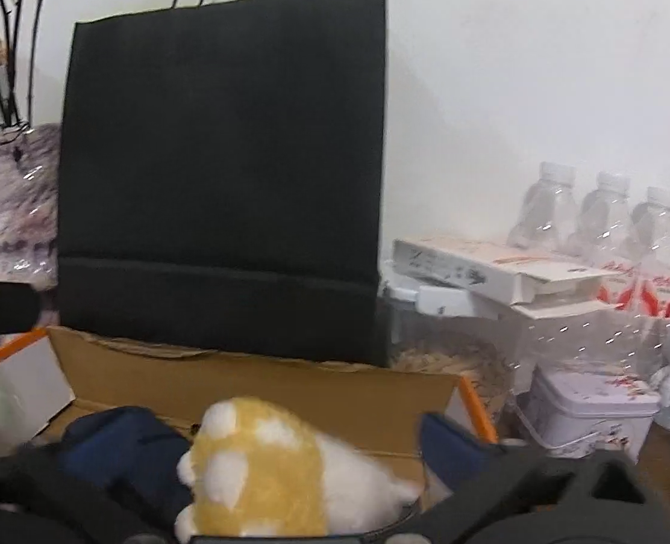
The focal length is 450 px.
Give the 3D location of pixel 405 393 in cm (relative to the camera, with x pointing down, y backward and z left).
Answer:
(8.1, -29.4, -4.9)

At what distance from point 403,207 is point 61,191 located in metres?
0.292

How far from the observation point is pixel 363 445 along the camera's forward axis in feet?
1.000

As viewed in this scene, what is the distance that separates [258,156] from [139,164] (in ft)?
0.296

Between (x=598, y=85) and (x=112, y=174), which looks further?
(x=598, y=85)

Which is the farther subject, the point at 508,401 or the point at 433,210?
the point at 433,210

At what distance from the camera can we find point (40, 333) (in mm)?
298

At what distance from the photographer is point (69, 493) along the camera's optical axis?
58 millimetres

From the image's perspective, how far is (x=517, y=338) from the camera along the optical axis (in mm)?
305

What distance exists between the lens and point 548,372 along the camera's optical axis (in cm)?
32.4

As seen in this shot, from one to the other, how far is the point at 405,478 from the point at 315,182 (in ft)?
0.675

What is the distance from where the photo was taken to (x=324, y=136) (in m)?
0.275

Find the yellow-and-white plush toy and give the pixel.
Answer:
[272, 477]

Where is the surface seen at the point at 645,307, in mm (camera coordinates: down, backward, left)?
(25, -342, -291)

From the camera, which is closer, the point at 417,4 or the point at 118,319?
the point at 118,319

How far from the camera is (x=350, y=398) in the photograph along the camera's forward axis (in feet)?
0.976

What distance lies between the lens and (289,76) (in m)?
0.271

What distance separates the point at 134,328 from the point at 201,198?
114 mm

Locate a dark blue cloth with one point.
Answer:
(133, 447)
